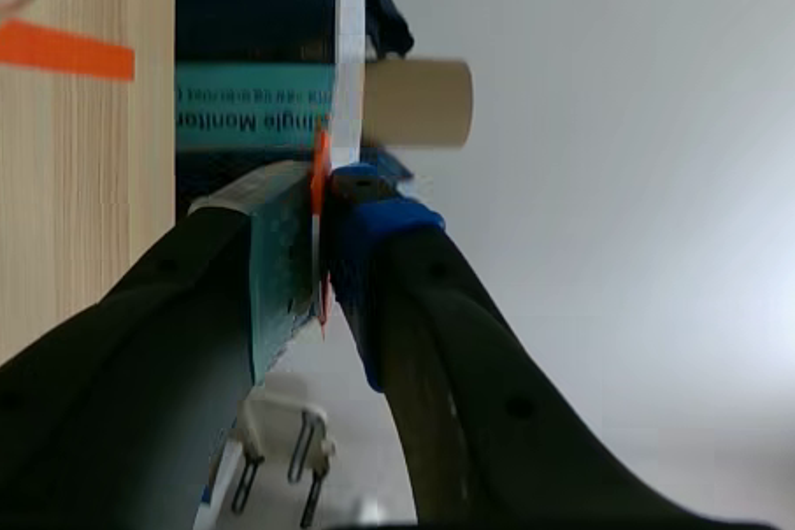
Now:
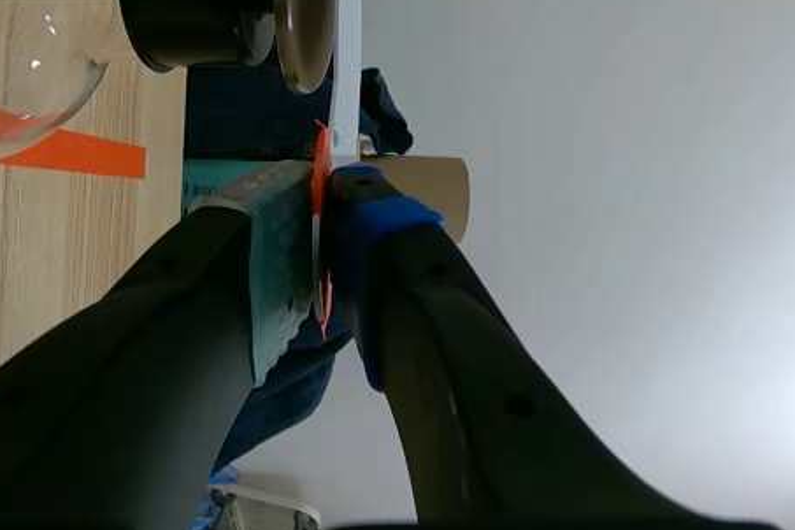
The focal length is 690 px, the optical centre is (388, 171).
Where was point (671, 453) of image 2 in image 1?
[665, 354]
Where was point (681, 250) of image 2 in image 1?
[685, 156]
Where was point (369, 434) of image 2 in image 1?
hidden
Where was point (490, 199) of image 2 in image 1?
[493, 105]
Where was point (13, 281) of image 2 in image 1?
out of view
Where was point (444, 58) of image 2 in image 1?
out of view
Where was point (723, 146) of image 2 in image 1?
[733, 50]
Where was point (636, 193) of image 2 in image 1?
[641, 99]
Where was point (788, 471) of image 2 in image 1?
[778, 369]
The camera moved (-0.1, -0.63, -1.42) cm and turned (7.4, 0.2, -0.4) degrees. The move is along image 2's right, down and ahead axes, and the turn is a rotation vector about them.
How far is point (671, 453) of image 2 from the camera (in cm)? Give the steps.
Same point in image 1: (665, 354)
Lens distortion: small
Corrected for the turn = (665, 354) rotated by (-7.4, -0.2, 0.4) degrees = (673, 455)
Disparity in x = 673 − 671 = 2 px, too small to triangulate
Depth ≈ 170.2 cm
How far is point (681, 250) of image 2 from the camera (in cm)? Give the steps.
Same point in image 1: (685, 156)
Lens distortion: small
Corrected for the turn = (685, 156) rotated by (-7.4, -0.2, 0.4) degrees = (684, 247)
Disparity in x = 684 − 681 = 3 px, too small to triangulate
Depth ≈ 122.8 cm
